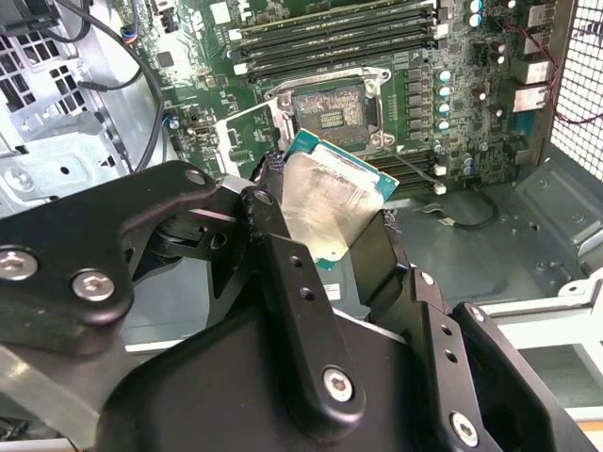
estimated depth of pixel 377,374 (centimeters) ... 8
nearer item, pixel 601,273 vs pixel 176,97 ... pixel 601,273
farther target (pixel 79,103, pixel 355,264) ... pixel 79,103
depth to pixel 46,206 (centimeters) ... 7
est. distance pixel 377,374 to pixel 176,97 (centimeters) ... 29
pixel 398,341 depth (centimeters) ... 9
